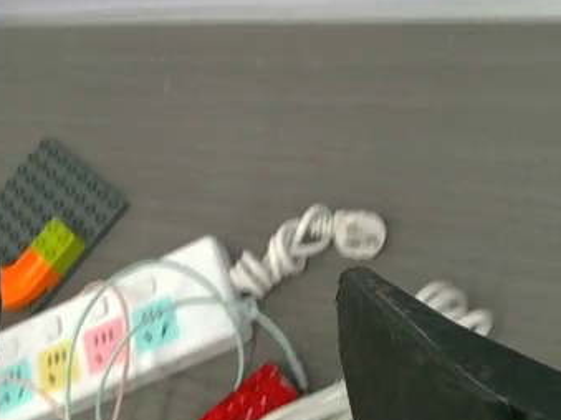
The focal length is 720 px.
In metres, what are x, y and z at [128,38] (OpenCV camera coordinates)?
(-0.150, -0.168, 0.687)

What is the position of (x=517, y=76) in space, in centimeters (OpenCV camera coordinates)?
(16.7, -9.6, 53.8)

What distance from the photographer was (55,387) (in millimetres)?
515

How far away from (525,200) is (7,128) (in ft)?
1.59

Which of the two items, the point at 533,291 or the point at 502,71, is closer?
the point at 533,291

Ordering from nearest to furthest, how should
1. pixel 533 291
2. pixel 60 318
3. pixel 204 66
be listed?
pixel 533 291
pixel 60 318
pixel 204 66

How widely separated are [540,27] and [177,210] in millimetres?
305

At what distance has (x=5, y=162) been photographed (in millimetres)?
672

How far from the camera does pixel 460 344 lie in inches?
4.05

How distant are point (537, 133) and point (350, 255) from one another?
0.497 ft

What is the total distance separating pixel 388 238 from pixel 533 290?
98 millimetres

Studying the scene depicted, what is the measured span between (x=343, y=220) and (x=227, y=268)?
9.0 cm

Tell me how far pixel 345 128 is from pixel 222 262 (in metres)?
0.14

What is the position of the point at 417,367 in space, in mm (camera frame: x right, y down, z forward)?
(18, 21, 99)

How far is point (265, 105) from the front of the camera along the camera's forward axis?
599 mm

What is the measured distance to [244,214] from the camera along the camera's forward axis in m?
0.56

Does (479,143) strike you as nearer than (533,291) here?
No

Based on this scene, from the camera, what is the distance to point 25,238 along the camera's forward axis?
0.61 m

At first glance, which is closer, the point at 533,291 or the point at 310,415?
the point at 310,415

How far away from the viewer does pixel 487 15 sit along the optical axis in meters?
0.57

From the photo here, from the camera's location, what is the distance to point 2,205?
0.64m

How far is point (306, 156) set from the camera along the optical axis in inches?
22.25

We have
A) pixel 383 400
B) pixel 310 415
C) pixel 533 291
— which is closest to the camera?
pixel 383 400
